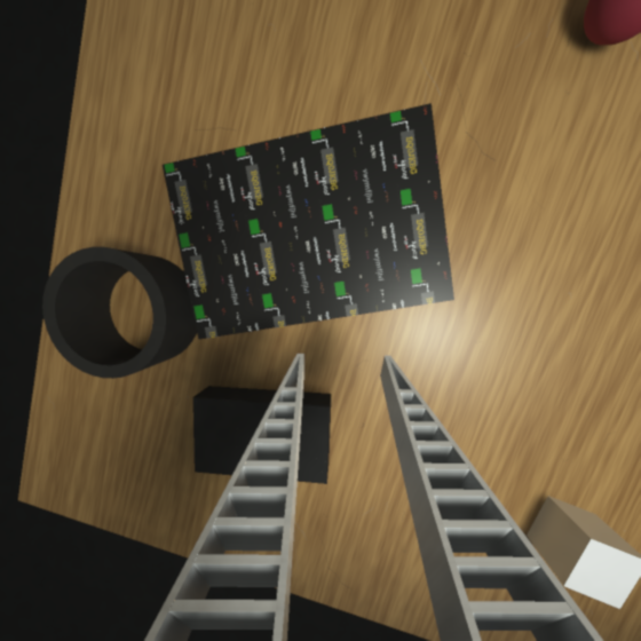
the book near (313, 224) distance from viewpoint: 20 centimeters
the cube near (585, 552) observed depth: 19 centimeters
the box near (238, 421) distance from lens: 22 centimeters
